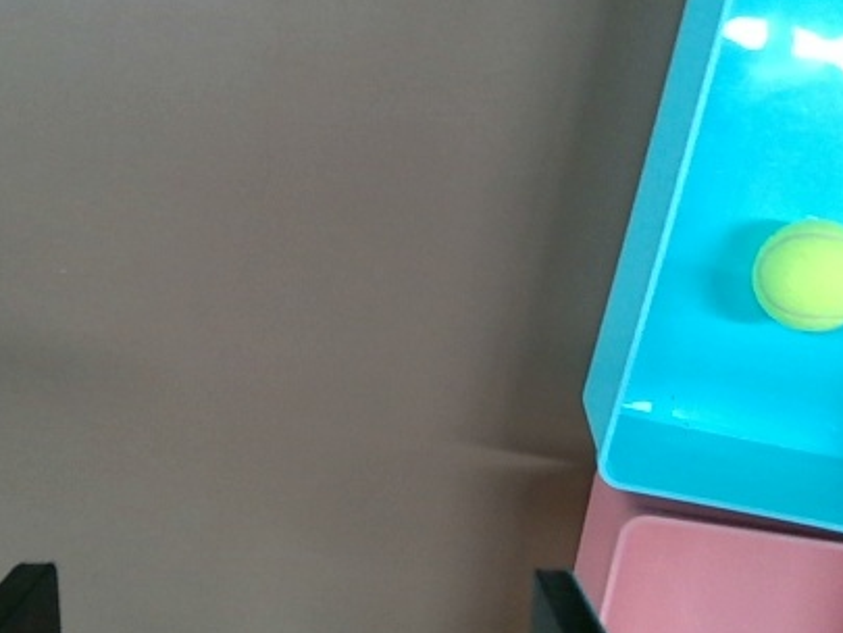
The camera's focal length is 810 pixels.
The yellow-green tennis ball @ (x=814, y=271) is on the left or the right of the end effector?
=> right
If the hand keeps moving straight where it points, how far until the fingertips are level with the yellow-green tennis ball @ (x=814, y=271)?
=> approx. 297 mm
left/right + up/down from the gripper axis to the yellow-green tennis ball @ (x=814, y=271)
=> 277 mm right; 39 mm up
